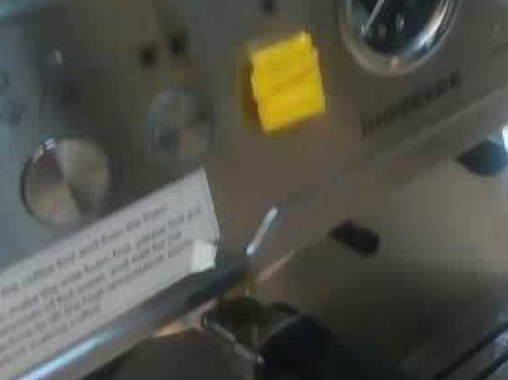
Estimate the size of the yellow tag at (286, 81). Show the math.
Actual size ≈ 2.2 cm
Edges: (275, 40), (298, 125)
Apparent size = √((298 − 275)² + (125 − 40)²) = 88 px
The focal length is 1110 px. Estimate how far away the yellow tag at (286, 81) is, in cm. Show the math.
Distance from the camera = focal length × actual size / apparent size = 1110 × 2.2 / 88 = 27.8 cm
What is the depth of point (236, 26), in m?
0.256
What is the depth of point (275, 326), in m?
0.312
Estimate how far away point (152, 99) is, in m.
0.246
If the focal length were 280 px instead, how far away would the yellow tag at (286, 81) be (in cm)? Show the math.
Distance from the camera = focal length × actual size / apparent size = 280 × 2.2 / 88 = 7.0 cm
